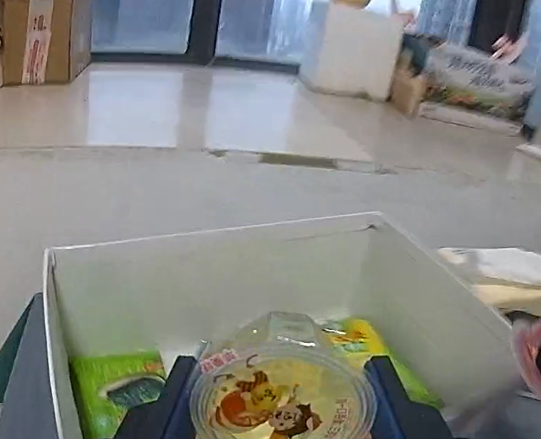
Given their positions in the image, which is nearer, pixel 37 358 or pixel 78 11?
pixel 37 358

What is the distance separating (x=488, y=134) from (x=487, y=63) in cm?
14.8

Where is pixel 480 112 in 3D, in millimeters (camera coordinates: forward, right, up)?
(828, 436, 231)

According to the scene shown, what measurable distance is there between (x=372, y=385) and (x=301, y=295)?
290 millimetres

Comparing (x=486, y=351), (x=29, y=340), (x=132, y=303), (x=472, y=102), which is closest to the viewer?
(x=486, y=351)

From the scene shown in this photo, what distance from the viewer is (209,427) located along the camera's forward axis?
99 mm

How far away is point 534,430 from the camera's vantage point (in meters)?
0.321

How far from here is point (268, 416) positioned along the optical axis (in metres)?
0.097

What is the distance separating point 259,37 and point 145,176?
0.644m

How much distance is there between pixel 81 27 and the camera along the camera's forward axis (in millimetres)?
696

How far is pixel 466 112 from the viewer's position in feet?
2.699

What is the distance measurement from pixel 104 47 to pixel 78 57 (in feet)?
0.627

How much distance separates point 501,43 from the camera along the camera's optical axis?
2.705 ft

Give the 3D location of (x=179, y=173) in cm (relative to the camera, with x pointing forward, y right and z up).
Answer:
(45.1, -9.4, 4.9)

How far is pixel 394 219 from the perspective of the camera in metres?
0.533

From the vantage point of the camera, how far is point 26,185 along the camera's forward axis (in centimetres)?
41.7

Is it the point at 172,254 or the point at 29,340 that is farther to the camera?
the point at 29,340

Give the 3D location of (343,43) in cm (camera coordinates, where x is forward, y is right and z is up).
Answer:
(77.9, 13.5, 33.5)

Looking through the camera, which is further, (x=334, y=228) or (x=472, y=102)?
(x=472, y=102)

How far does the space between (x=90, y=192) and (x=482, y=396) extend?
0.404m

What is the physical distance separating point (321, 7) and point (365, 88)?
0.184 meters

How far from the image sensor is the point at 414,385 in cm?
33.9

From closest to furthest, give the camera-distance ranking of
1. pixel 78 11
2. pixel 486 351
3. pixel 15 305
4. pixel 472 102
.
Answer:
pixel 486 351
pixel 15 305
pixel 78 11
pixel 472 102
